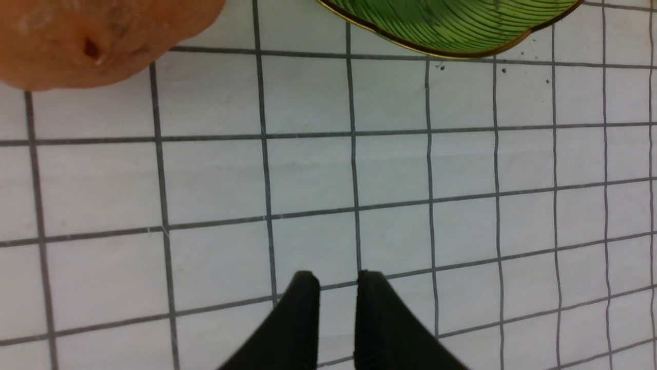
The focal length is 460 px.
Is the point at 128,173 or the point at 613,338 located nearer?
the point at 128,173

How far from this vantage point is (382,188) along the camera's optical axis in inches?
10.00

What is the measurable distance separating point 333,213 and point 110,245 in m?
0.11

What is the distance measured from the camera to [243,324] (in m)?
0.23

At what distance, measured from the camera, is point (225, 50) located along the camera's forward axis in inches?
8.50

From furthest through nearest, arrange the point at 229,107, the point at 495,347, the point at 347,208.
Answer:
1. the point at 495,347
2. the point at 347,208
3. the point at 229,107

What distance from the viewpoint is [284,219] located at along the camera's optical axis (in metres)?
0.23

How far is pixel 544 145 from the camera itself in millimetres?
301

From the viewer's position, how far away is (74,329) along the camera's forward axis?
19.9 centimetres

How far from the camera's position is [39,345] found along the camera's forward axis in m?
0.19

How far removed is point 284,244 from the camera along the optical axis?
0.23 m

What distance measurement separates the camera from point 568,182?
0.31m

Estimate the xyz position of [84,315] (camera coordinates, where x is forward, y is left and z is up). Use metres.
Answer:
(0.200, 0.106, -0.053)

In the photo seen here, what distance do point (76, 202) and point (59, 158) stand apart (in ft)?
0.06

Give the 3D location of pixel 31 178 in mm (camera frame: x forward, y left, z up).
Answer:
(189, 121, 5)

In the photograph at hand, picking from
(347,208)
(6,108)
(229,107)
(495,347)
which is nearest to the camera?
(6,108)

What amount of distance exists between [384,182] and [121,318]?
0.475 ft

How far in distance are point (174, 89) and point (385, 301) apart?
15.4 centimetres

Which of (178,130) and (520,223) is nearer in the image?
(178,130)

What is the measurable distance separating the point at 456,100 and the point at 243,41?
127 millimetres

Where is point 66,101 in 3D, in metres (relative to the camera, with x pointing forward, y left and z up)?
(0.192, 0.109, 0.037)

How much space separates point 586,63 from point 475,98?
97 millimetres

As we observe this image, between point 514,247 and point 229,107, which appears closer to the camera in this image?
point 229,107
